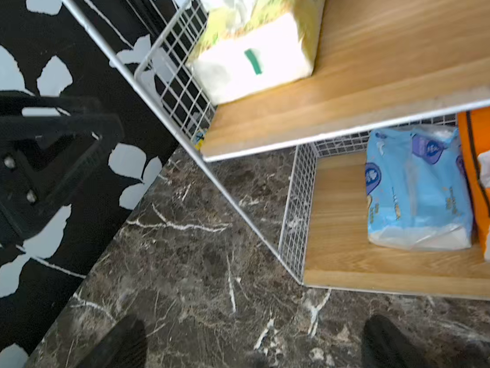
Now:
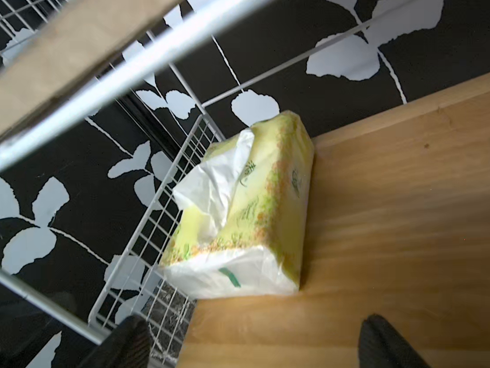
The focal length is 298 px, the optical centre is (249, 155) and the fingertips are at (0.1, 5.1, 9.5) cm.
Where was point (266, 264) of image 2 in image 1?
[289, 35]
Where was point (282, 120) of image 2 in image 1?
out of view
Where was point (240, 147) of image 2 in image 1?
out of view
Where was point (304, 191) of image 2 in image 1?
[319, 6]
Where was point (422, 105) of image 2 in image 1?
out of view
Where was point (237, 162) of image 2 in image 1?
out of view
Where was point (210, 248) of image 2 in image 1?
[237, 33]
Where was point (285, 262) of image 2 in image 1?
[304, 41]
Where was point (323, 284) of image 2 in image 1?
[333, 67]
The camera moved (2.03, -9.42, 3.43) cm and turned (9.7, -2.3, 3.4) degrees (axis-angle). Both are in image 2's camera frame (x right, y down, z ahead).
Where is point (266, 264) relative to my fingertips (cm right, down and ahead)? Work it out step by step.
Match in image 1: (289, 35)
Lens distortion: small, but non-square pixels can throw off triangulation
Depth by eye ≈ 16.8 cm
Right of the camera ≈ 1.0 cm
Down from the camera ≈ 5.7 cm
Offset = (right, down, depth) - fingertips = (1.0, 5.7, 16.8) - (0.1, 5.1, 9.5) = (0.9, 0.6, 7.3) cm
Is that point where the fingertips would close? no
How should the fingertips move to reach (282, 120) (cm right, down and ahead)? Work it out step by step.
Match in image 1: out of view, so can't triangulate
Depth by eye ≈ 23.1 cm
Right of the camera ≈ 2.6 cm
Down from the camera ≈ -2.5 cm
Offset = (right, down, depth) - fingertips = (2.6, -2.5, 23.1) - (0.1, 5.1, 9.5) = (2.5, -7.6, 13.6) cm
Is that point where the fingertips would close? no
